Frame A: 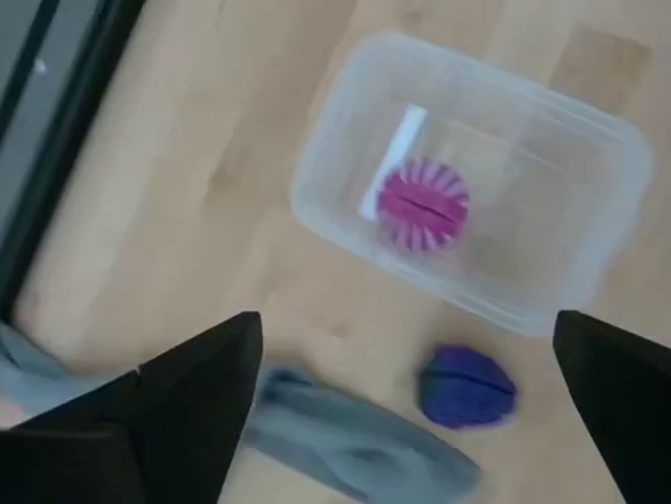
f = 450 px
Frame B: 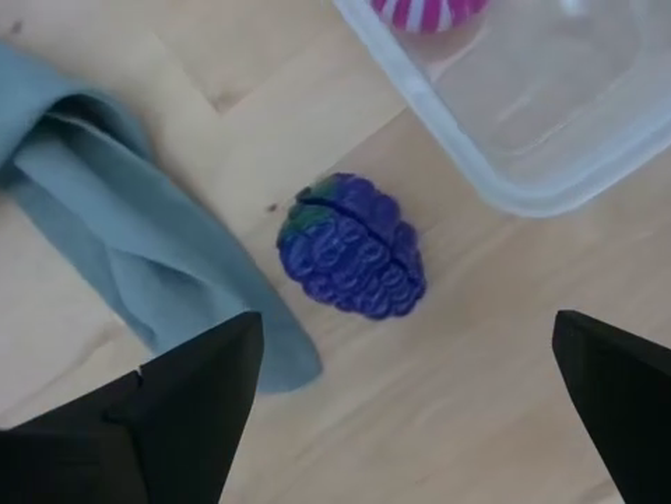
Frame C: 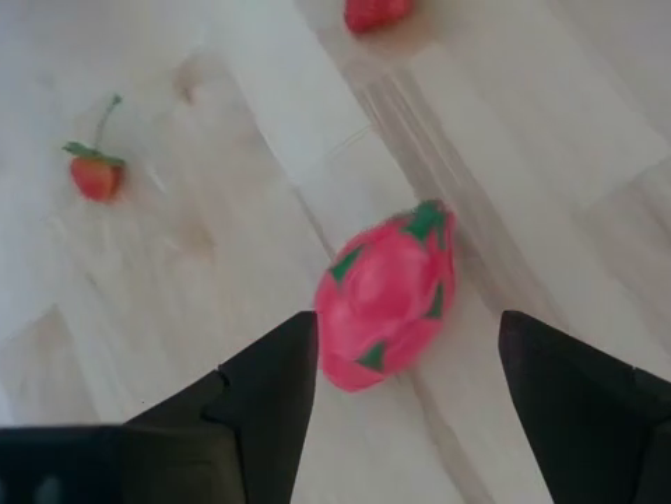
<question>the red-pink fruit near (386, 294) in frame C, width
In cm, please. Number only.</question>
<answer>4.8</answer>
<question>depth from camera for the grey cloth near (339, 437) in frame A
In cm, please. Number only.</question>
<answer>27.9</answer>
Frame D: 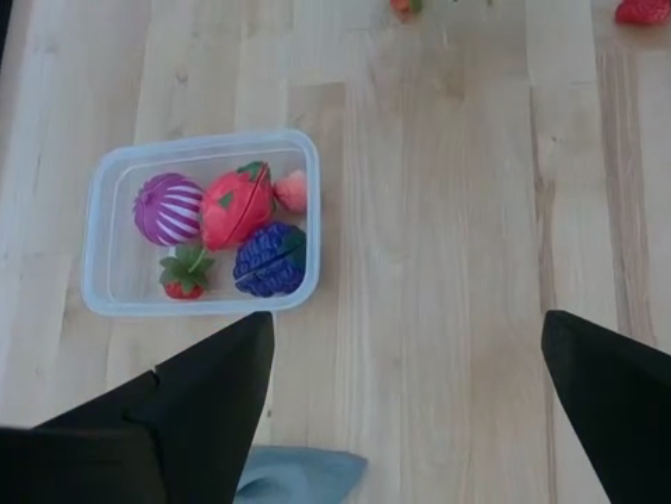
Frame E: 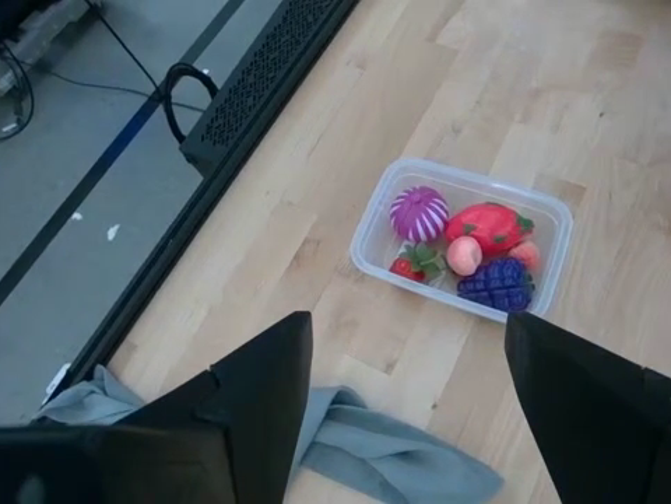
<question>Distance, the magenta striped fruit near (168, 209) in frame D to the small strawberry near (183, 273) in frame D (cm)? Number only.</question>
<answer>4.8</answer>
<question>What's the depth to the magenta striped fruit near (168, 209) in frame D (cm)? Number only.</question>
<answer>32.5</answer>
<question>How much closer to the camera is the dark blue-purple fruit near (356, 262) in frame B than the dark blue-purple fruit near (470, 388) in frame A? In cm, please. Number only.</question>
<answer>9.2</answer>
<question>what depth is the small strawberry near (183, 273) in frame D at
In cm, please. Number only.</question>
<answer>32.4</answer>
